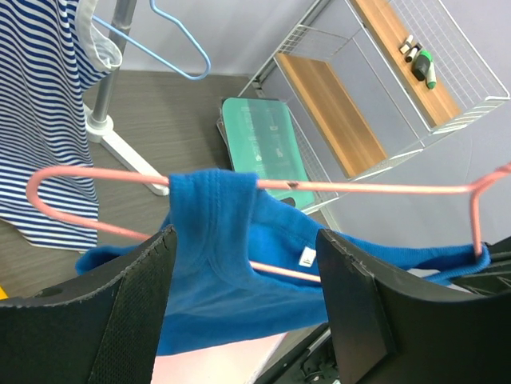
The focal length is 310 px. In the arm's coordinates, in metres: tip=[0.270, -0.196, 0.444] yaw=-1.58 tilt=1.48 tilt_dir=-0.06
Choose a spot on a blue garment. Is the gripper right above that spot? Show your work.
Blue garment: pixel (229, 224)
Spot straight below the gripper: (220, 253)
Error right in the image ≈ -0.004 m
Error up in the image ≈ 0.008 m
Image right, in the arm's axes = (cos(yaw), sin(yaw)) = (cos(-1.58), sin(-1.58)) = (-0.009, -1.000)
Image up, in the arm's axes = (-sin(yaw), cos(yaw)) = (1.000, -0.009)
Move = error right · image right + error up · image up = -0.004 · (-0.009, -1.000) + 0.008 · (1.000, -0.009) = (0.008, 0.004) m
Goal = tip + move = (0.270, -0.196) + (0.008, 0.004) = (0.278, -0.192) m
Length of the move = √(0.008² + 0.004²) = 0.009 m
Lined up (within 0.02 m)? 0.009 < 0.02, so yes
